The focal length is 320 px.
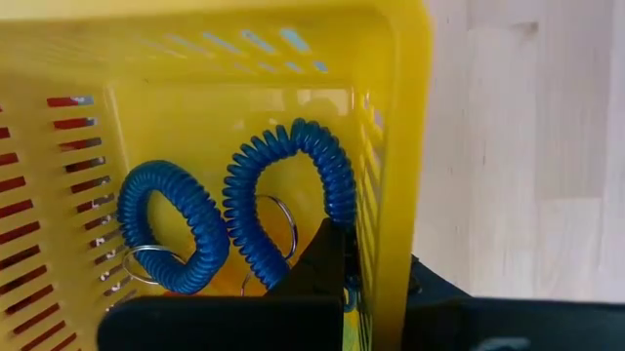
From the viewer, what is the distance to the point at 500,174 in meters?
0.246

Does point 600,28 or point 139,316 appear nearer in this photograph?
point 139,316

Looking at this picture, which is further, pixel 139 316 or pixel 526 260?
pixel 526 260

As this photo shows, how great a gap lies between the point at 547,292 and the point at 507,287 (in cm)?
3.1

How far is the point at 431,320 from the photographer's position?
0.047m

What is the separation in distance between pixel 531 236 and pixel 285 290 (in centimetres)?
26.1

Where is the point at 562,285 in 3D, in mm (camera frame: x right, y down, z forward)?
(198, 86, 251)

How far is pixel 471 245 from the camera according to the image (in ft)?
0.844

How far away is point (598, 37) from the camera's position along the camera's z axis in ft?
0.735

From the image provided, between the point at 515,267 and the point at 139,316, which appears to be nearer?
the point at 139,316

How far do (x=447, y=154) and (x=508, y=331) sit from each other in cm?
23.3

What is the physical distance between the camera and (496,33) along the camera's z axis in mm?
233

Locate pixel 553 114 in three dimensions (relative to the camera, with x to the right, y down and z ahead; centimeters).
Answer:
(17.9, -4.8, 23.5)

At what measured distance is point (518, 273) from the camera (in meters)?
0.255

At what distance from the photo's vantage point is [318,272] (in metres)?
0.068

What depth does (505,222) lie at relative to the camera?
0.823 feet

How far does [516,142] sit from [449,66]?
3.07 inches
